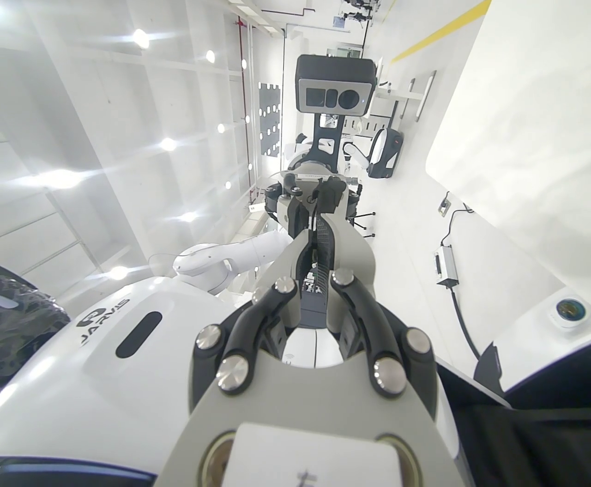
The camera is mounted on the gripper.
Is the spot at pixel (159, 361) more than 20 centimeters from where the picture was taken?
Yes.
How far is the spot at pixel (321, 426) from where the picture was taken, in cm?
About 5.1 centimeters from the camera.
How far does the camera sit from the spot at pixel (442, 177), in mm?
It's about 508 millimeters away.
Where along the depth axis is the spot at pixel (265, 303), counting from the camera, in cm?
8.2 centimeters.
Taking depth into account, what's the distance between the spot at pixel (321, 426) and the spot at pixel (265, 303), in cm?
Best guess: 4.2 centimeters.
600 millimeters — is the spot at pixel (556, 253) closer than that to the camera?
Yes.
